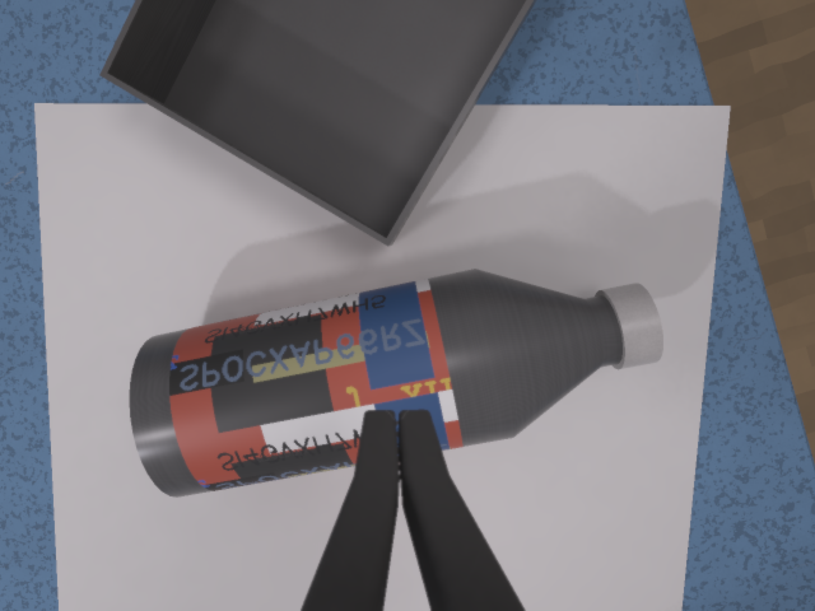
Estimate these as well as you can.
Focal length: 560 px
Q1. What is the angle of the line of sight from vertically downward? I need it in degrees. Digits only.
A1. 7

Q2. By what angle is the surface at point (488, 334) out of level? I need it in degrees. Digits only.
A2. 23

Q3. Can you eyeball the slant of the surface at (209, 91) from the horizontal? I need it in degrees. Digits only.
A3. 0

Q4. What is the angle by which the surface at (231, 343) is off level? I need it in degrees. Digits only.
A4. 53

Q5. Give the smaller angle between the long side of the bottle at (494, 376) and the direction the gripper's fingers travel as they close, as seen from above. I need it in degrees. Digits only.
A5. 12

